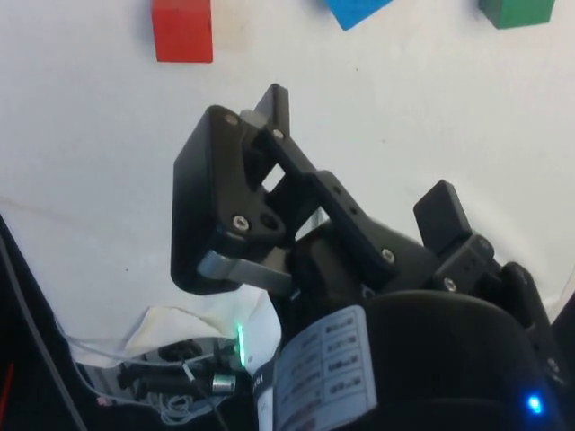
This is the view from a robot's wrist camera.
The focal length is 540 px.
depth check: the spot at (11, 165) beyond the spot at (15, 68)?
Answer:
yes
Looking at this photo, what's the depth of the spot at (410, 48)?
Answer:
55.8 cm
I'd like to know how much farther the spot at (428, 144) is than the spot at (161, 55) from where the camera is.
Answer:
16.5 cm
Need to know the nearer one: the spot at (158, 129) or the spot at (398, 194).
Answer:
the spot at (158, 129)
